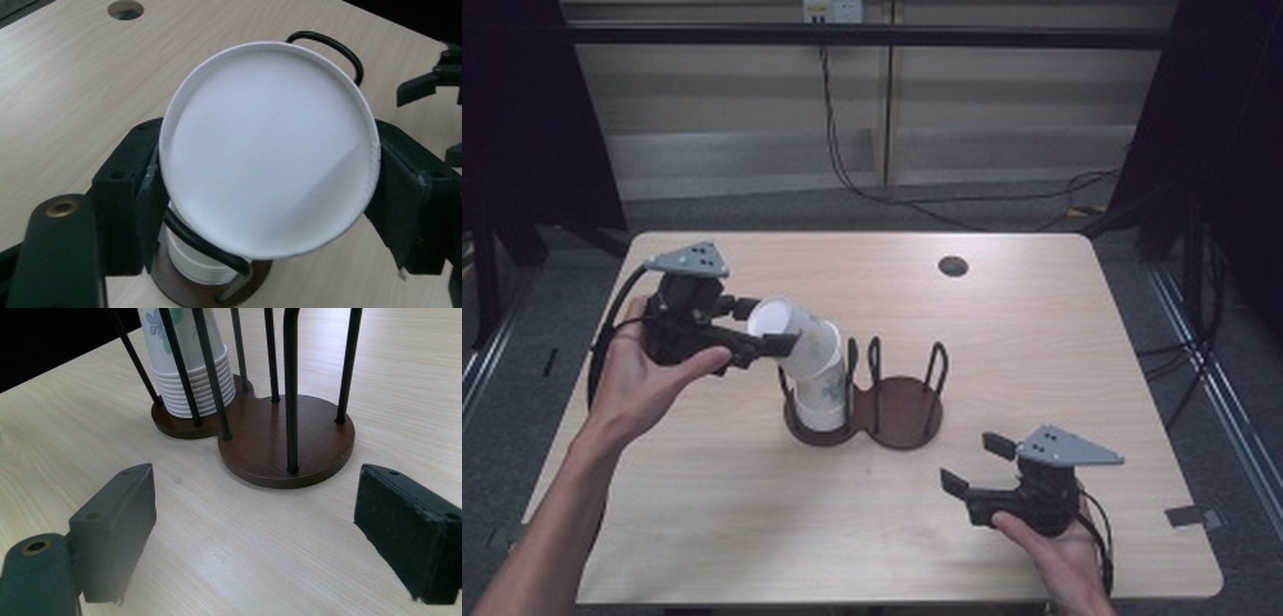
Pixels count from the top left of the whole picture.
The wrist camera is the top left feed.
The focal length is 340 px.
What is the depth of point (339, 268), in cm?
28.6
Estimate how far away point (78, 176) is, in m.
0.309
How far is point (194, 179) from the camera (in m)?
0.085
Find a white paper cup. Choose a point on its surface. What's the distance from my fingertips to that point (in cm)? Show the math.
Where the fingertips would meet: pixel (258, 143), depth ≈ 11.4 cm
White paper cup: pixel (270, 147), depth ≈ 8.5 cm
Ahead = object depth - fingertip depth = 8.5 - 11.4 = -2.9 cm
Right of the fingertips ≈ 0.1 cm
Down from the fingertips ≈ -0.1 cm
Distance = √(ahead² + right² + down²) = √((-2.9)² + 0.1² + (-0.1)²) = 2.9 cm
